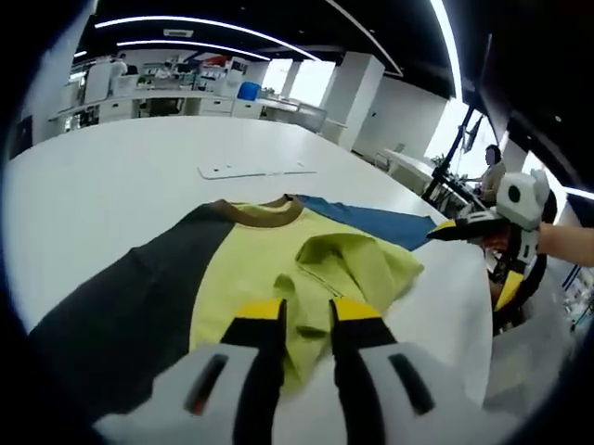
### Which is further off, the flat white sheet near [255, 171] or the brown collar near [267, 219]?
the flat white sheet

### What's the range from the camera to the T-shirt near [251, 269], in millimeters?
189 millimeters

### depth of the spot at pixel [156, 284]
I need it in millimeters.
131 millimeters

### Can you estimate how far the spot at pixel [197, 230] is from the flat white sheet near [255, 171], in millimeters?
220 millimeters

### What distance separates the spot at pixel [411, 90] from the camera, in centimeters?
378.5 centimeters

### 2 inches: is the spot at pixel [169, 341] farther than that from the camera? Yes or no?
yes

